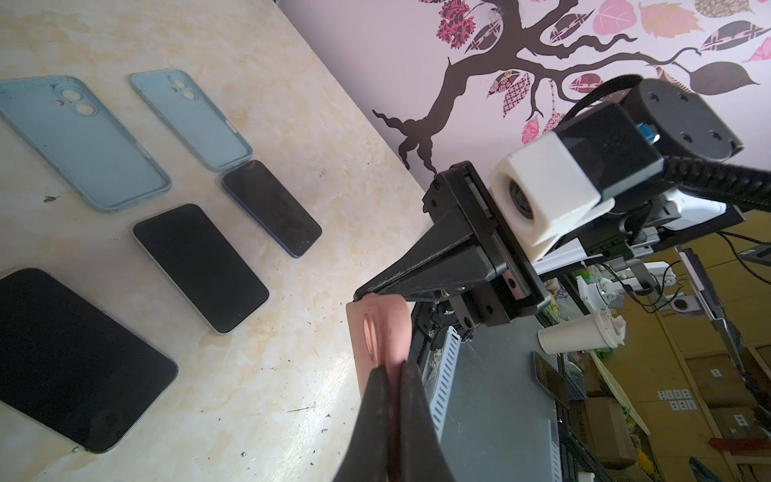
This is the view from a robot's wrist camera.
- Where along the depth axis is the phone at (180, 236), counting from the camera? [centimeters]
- 30.7 cm
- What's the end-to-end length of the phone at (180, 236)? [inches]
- 5.7 in
